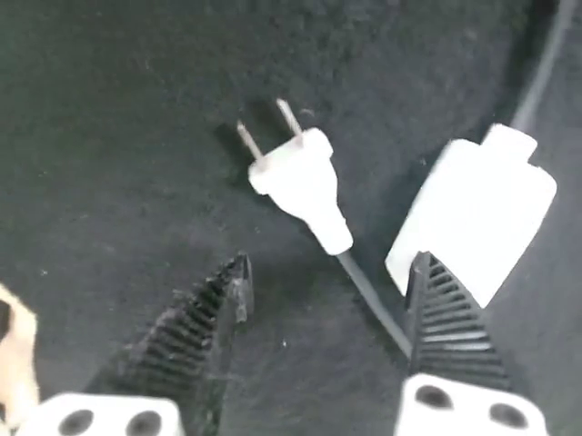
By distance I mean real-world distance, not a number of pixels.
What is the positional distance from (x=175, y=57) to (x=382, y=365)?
13.5 centimetres

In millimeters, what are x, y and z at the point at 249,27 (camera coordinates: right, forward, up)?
(-9, 107, 48)

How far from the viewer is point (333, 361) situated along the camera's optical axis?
162mm

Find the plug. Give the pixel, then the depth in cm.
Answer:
(300,186), 12.2 cm

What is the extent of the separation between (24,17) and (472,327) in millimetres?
131

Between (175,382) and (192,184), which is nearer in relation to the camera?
(175,382)

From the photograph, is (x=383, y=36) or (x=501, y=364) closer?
(x=501, y=364)

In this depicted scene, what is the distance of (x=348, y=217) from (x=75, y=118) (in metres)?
0.085

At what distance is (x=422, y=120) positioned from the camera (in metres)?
0.122

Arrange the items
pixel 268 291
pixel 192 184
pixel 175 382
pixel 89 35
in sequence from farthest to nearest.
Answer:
pixel 268 291 > pixel 192 184 > pixel 89 35 > pixel 175 382

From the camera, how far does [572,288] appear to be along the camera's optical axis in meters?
0.158

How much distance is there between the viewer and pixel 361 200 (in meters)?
0.132

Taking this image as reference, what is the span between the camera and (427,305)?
10.5 cm

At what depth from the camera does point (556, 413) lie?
0.628ft

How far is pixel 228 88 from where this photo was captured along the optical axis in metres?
0.113

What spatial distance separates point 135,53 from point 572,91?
0.125 meters

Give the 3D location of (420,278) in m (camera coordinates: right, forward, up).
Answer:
(0.038, 0.115, -0.018)

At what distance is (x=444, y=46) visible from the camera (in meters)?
0.114
